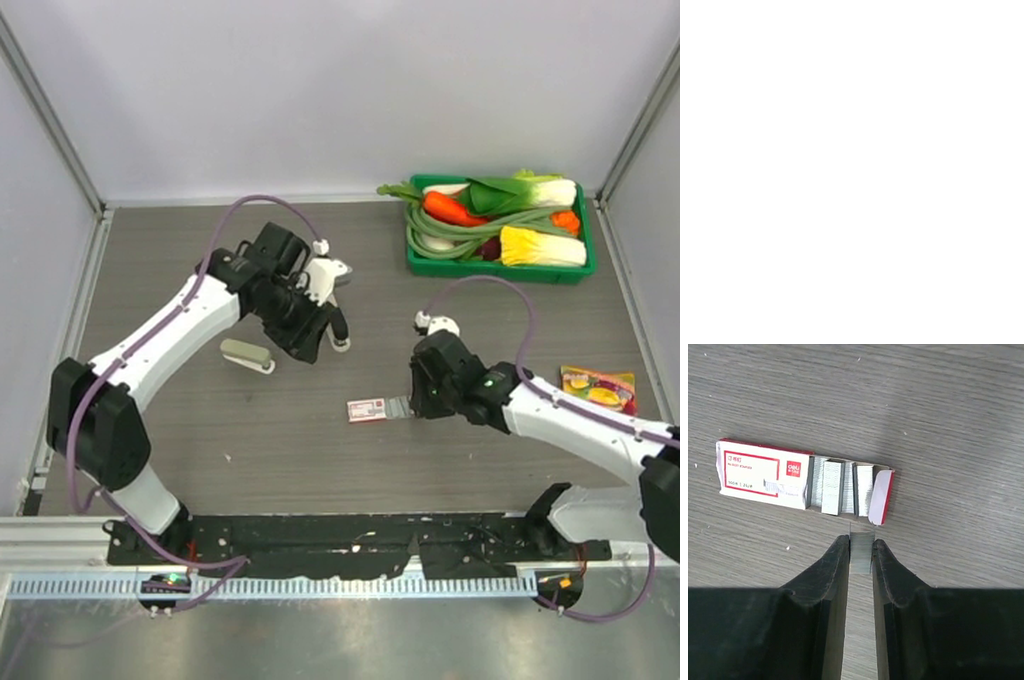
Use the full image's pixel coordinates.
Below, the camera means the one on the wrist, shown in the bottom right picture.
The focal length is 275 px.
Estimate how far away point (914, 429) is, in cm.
17.3
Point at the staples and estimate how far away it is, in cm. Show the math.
Pixel: (861, 555)
Edges: (861, 574), (862, 532)
Apparent size = √((862 - 861)² + (574 - 532)²) = 42 px
Actual size ≈ 2.4 cm
Depth = focal length · actual size / apparent size = 275 · 2.4 / 42 = 15.7 cm
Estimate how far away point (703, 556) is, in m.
0.232
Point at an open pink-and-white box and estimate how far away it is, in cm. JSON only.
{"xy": [767, 474], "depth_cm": 18.7}
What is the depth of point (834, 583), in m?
0.085
